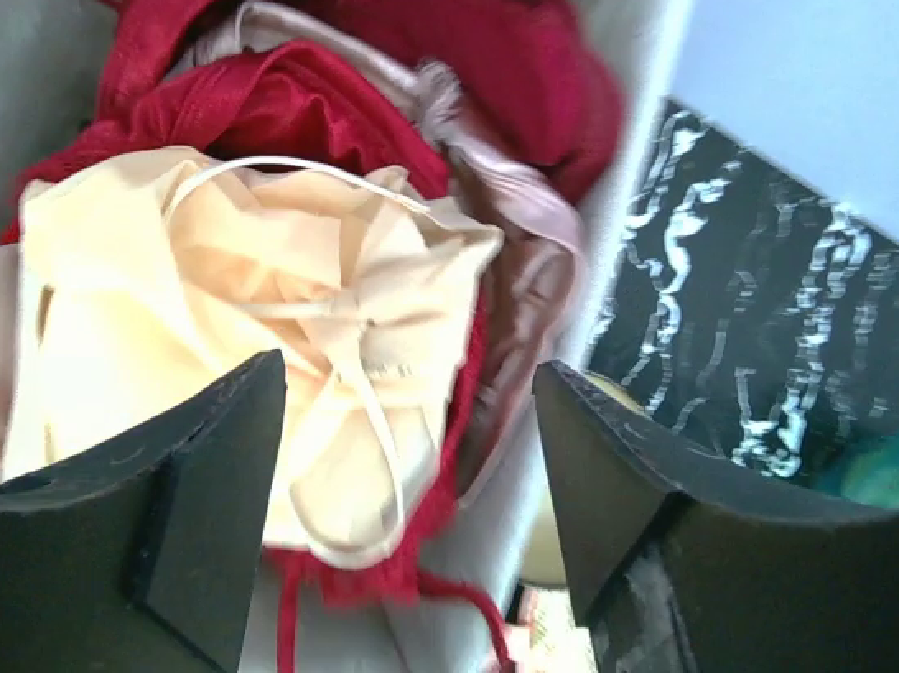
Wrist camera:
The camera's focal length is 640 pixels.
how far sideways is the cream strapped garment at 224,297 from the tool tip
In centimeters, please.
left by 6.8 centimeters

